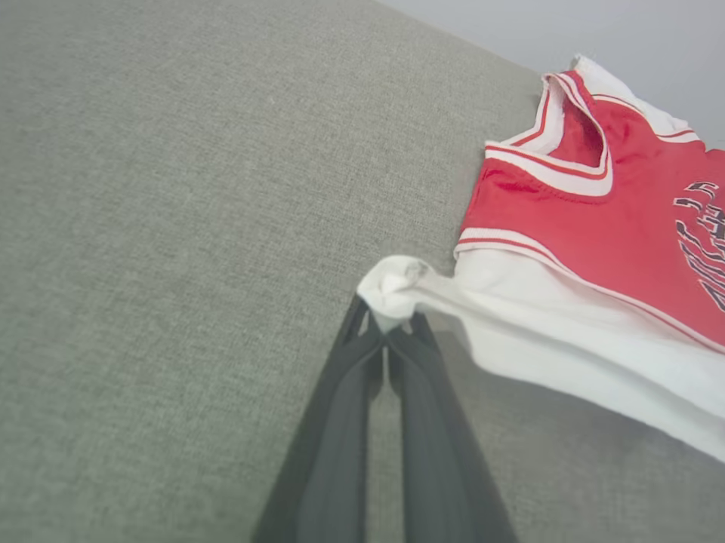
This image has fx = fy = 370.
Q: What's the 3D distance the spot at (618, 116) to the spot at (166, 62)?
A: Straight line: 34.4 cm.
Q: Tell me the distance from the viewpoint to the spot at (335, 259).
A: The spot at (335, 259) sits about 16.7 cm away.
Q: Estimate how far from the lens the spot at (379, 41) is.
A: Estimated at 29.6 cm.
